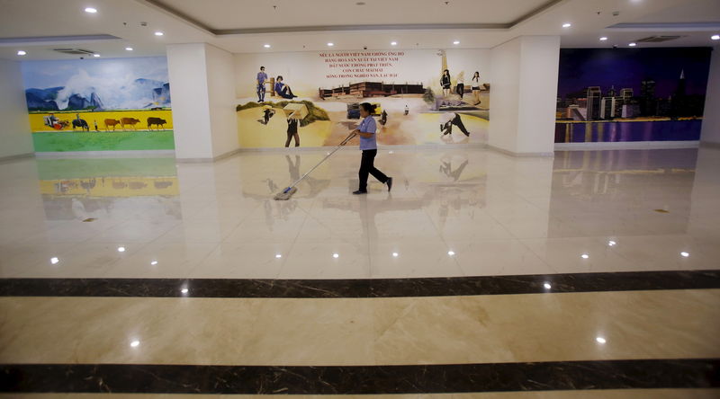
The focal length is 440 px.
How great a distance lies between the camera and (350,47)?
1190 centimetres

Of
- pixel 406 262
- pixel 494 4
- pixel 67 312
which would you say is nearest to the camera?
pixel 67 312

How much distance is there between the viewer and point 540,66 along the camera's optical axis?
1041 centimetres

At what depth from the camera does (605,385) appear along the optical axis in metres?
2.17

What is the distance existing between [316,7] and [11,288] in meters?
6.42

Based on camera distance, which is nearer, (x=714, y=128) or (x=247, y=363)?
(x=247, y=363)

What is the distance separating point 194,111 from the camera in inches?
427

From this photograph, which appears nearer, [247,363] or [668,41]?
[247,363]

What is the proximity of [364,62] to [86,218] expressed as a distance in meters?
8.99

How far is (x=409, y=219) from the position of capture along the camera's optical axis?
17.2ft

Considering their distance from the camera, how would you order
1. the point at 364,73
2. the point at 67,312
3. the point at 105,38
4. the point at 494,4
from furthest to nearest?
the point at 364,73 > the point at 105,38 > the point at 494,4 > the point at 67,312

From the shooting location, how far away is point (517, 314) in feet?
9.50

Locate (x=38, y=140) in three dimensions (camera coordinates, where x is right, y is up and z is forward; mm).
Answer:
(-9983, 1829, 13594)

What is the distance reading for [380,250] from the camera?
4195 mm

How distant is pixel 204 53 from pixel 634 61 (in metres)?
12.0

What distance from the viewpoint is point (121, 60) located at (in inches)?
515

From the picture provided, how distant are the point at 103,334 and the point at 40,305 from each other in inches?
31.4

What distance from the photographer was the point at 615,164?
379 inches

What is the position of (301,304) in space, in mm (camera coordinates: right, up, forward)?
(-418, -743, 3104)

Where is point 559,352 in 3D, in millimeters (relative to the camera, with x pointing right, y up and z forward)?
(1112, -856, 2443)

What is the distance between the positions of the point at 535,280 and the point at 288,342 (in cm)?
197

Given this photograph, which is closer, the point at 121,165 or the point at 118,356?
the point at 118,356

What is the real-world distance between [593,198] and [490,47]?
7.34m
